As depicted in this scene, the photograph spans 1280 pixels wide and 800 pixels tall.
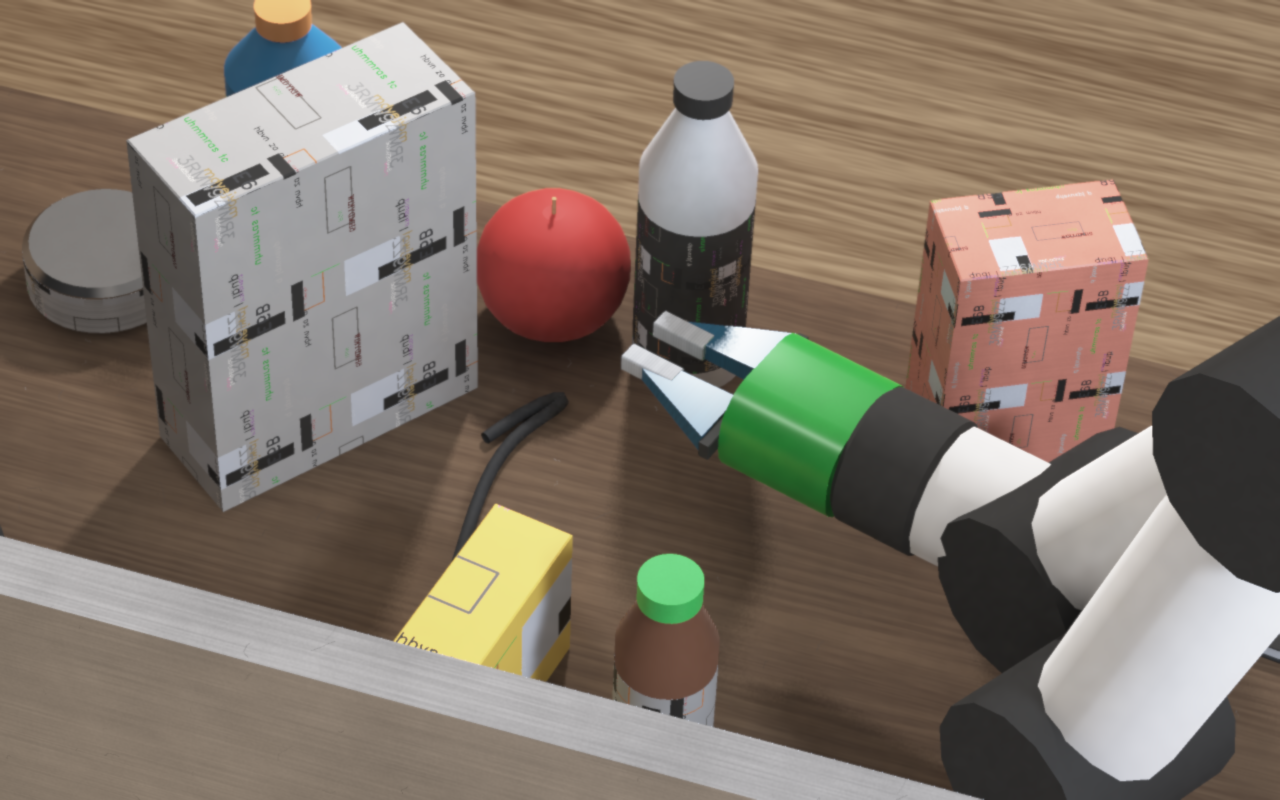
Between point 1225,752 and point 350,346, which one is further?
point 350,346

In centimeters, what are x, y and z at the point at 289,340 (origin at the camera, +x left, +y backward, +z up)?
(17.4, -158.8, 2.9)

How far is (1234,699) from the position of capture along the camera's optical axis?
1578mm

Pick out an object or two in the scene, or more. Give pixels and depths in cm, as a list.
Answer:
- box [309,262]: 156.1 cm

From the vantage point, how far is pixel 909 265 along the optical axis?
295.1 centimetres

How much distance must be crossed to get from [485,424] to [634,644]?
0.885 feet

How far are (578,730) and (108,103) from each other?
226.6cm

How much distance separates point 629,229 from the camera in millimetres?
2972

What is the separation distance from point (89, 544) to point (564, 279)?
281 mm

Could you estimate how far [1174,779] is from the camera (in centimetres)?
138.6

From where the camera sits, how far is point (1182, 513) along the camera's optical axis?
3.904 feet

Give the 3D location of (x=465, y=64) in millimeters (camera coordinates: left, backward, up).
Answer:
(170, -3126, 327)

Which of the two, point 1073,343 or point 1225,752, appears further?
point 1073,343

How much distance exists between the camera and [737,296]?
1672mm

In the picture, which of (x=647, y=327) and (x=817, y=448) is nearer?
(x=817, y=448)

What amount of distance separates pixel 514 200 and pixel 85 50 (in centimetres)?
151.0

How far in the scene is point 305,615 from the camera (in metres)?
1.597

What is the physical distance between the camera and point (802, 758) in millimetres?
886
